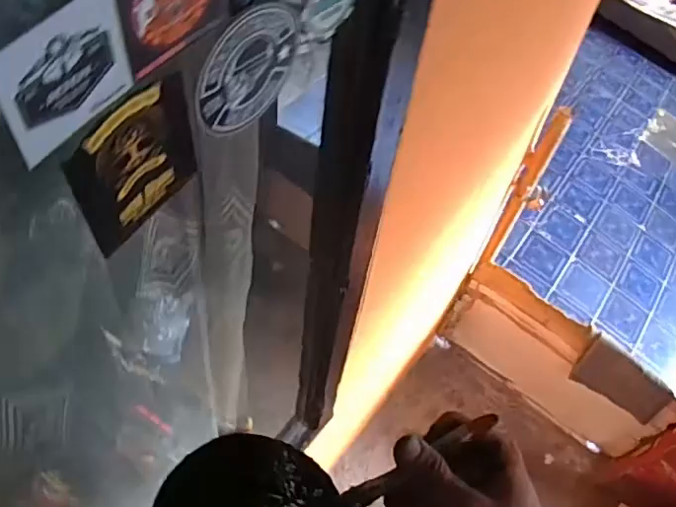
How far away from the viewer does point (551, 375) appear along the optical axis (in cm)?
174.6

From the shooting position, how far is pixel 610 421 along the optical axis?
1669 mm

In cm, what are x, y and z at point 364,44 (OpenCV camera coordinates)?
(1.8, -14.8, 41.0)

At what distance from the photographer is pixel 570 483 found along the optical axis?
177.8 cm

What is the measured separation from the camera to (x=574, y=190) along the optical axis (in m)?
2.386

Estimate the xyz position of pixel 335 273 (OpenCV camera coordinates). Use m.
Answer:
(-0.003, 0.020, 0.638)

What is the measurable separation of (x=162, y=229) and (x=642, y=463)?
164.7cm

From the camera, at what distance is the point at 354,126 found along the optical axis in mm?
475

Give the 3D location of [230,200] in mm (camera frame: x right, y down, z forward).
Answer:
(-87, -45, 494)

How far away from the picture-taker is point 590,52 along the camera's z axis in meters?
3.106

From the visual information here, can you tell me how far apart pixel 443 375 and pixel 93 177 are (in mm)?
1798

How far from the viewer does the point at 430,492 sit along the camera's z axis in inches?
13.52

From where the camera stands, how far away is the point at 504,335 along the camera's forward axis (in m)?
1.777

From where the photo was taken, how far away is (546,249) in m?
2.201
